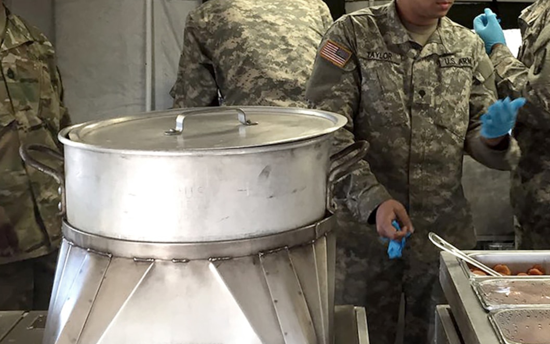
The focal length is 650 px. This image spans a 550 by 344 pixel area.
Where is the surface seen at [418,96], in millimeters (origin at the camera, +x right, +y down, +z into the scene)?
(439, -229, 1952)

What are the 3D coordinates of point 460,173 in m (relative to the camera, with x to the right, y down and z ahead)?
(0.58, 0.01, 2.01)

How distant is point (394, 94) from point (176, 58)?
317cm

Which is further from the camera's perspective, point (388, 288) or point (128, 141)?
point (388, 288)

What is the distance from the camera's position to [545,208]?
6.84 feet

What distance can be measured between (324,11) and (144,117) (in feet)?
6.11

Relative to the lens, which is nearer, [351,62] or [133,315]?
[133,315]

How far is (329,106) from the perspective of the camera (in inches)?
76.6

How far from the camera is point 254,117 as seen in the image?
3.77 feet

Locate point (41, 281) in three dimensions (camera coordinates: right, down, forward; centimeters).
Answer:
(-68, 32, 198)

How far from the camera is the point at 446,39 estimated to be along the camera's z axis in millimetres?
1993

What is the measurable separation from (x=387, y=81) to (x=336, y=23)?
0.85ft

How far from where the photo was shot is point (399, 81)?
1956mm

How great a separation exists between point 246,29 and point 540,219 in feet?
4.47

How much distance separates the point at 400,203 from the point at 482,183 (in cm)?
147

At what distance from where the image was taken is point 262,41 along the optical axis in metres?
2.65

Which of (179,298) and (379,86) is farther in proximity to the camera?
(379,86)

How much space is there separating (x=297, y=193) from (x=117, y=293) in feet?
0.92

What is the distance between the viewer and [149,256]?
2.96ft

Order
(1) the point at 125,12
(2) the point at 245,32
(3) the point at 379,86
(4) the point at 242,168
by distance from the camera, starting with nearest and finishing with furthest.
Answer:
(4) the point at 242,168 < (3) the point at 379,86 < (2) the point at 245,32 < (1) the point at 125,12

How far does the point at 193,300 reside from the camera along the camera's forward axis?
34.9 inches

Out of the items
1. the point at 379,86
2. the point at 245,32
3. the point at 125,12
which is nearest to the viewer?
the point at 379,86

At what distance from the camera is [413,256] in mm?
1978
